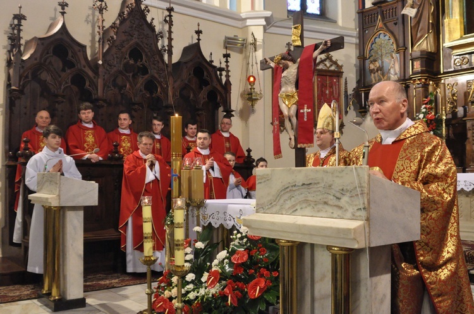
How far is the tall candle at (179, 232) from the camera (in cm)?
255.5
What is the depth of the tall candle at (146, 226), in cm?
297.9
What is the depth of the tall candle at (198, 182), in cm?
428.5
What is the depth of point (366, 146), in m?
2.37
